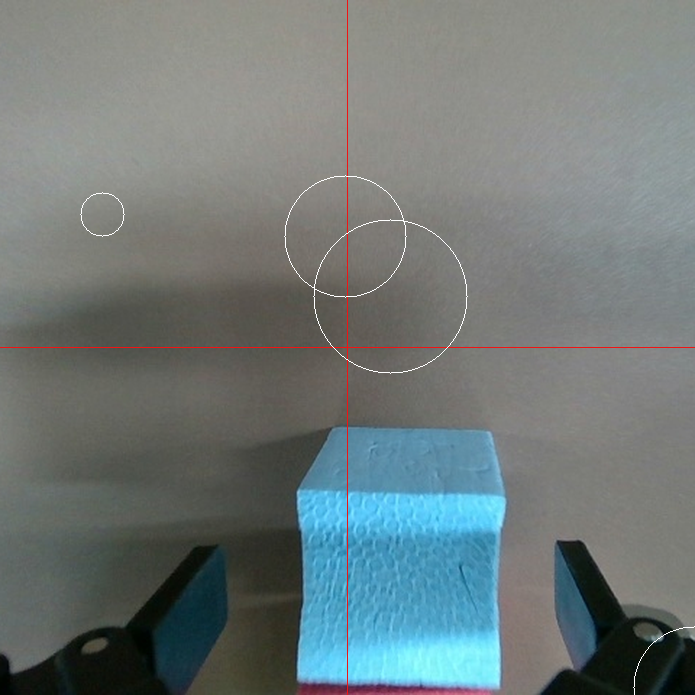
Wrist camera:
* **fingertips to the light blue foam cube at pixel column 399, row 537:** 1.1 cm.
